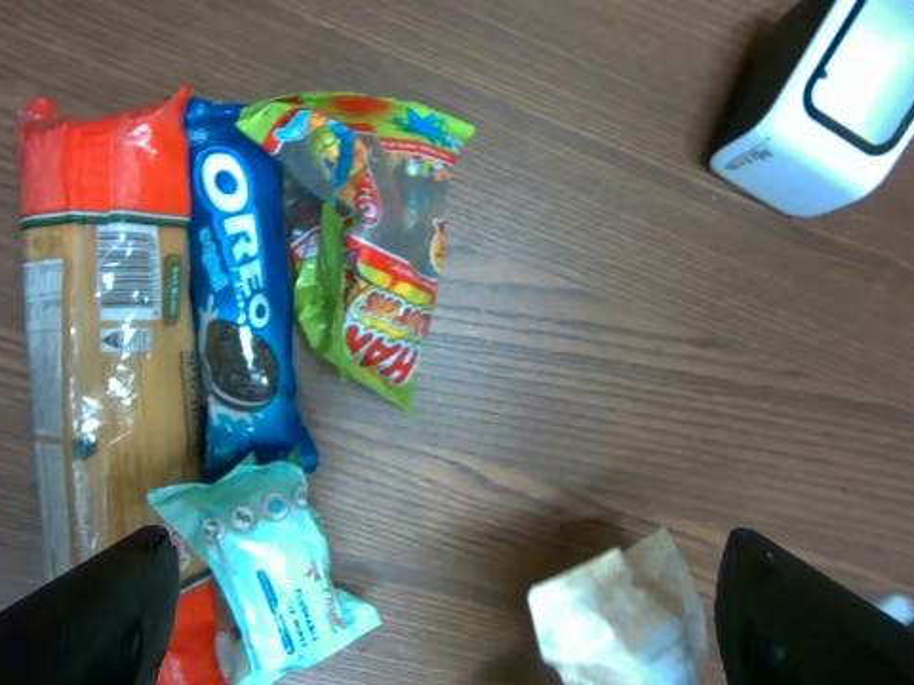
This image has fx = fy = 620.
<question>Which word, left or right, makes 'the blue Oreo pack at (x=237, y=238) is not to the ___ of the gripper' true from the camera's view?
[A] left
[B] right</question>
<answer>B</answer>
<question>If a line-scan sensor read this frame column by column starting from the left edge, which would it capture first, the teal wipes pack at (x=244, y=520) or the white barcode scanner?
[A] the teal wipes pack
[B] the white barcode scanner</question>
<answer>A</answer>
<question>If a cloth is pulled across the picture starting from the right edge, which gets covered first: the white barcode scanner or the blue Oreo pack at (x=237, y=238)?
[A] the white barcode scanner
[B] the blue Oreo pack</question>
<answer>A</answer>
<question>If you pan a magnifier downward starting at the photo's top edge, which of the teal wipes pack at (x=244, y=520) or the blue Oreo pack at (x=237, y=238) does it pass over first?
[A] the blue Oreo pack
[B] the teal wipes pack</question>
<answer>A</answer>
